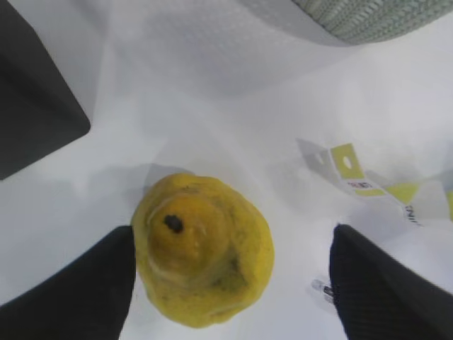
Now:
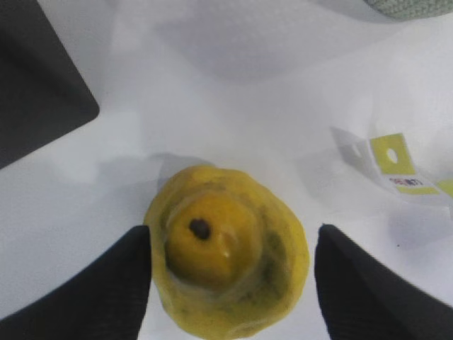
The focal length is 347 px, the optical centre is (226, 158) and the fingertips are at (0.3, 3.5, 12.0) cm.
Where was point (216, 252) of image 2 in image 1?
[188, 243]
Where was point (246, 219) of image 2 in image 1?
[214, 216]
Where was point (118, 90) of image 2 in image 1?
[107, 109]
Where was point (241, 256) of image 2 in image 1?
[210, 246]
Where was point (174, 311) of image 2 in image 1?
[156, 298]
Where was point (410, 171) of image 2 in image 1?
[360, 175]
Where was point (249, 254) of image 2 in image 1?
[217, 245]
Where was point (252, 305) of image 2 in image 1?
[222, 291]
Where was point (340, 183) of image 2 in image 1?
[305, 187]
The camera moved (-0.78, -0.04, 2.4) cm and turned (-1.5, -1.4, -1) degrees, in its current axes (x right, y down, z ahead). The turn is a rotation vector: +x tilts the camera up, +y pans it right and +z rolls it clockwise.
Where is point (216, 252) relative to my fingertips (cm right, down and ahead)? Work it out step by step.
Match in image 1: (188, 243)
Lens distortion: small
With the camera's turn undone = (188, 243) rotated by (1.5, 1.4, 1) degrees = (195, 233)
Disparity in x = 195 − 216 = -21 px
Pixels from centre = 195 − 226 = -31 px
Depth = (focal length × move right − pixels from centre × move ahead) / disparity = (347 × (-0.78) − (-31) × 2.4) / (-21) = (-270.66 − (-74.4)) / (-21) = -196.26 / (-21) = 9.3 cm
Right of the camera = (x − centre x) × depth / focal length = (216 − 226) × 9.3 / 347 = -0.3 cm
Down from the camera = (y − centre y) × depth / focal length = (252 − 158) × 9.3 / 347 = 2.5 cm
Offset = (right, down, depth) − fingertips = (-0.3, 2.5, 9.3) − (0.3, 3.5, 12.0) = (-0.6, -1.0, -2.7) cm
Is that point where the fingertips would close? no
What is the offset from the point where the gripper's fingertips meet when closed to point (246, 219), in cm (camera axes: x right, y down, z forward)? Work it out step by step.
Match in image 1: (214, 216)
Lens distortion: small
With the camera's turn undone = (214, 216) rotated by (1.5, 1.4, 1) degrees = (222, 207)
Disparity in x = 222 − 246 = -24 px
Pixels from centre = 222 − 226 = -4 px
Depth = (focal length × move right − pixels from centre × move ahead) / disparity = (347 × (-0.78) − (-4) × 2.4) / (-24) = (-270.66 − (-9.6)) / (-24) = -261.06 / (-24) = 10.9 cm
Right of the camera = (x − centre x) × depth / focal length = (246 − 226) × 10.9 / 347 = 0.6 cm
Down from the camera = (y − centre y) × depth / focal length = (219 − 158) × 10.9 / 347 = 1.9 cm
Offset = (right, down, depth) − fingertips = (0.6, 1.9, 10.9) − (0.3, 3.5, 12.0) = (0.3, -1.6, -1.1) cm
Is that point where the fingertips would close? no
